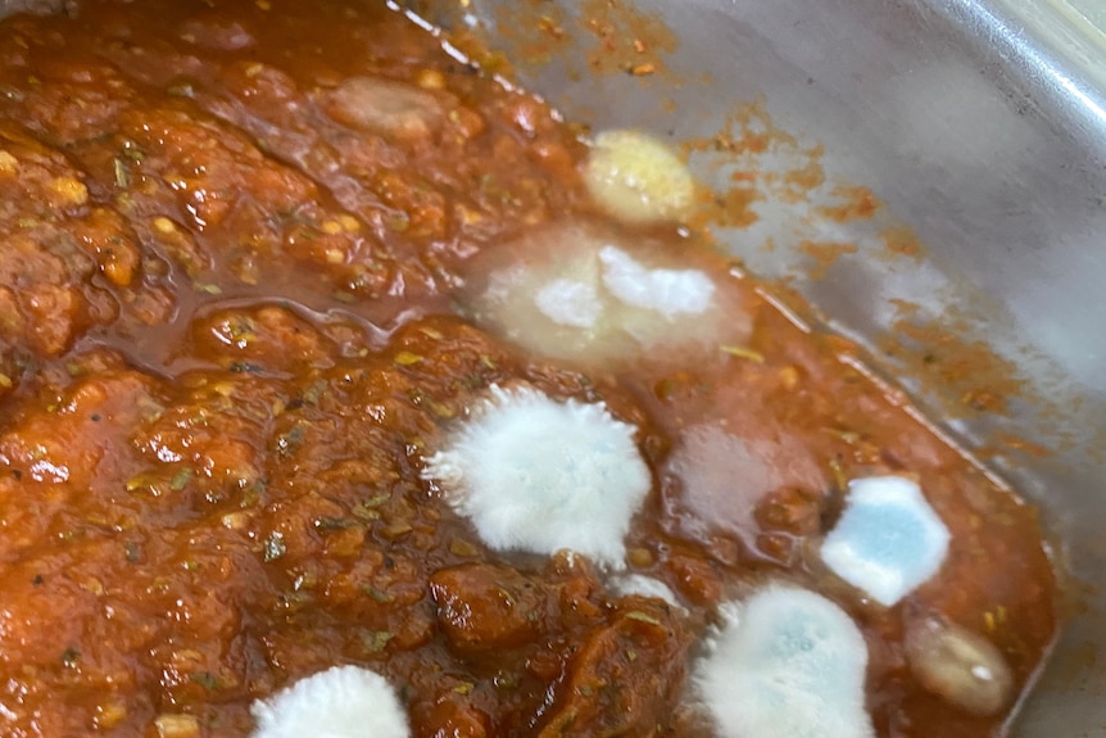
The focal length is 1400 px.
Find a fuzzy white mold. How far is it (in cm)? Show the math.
Location: (607, 300)
Edge pixels: (474, 280), (751, 321)
Apparent span = √((751 - 474)² + (321 - 280)²) = 280 px
True span ≈ 3.3 cm
Distance = focal length · true span / apparent span = 1400 · 3.3 / 280 = 16.5 cm
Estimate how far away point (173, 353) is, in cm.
14.3
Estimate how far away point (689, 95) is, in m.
0.170
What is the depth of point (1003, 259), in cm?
15.8
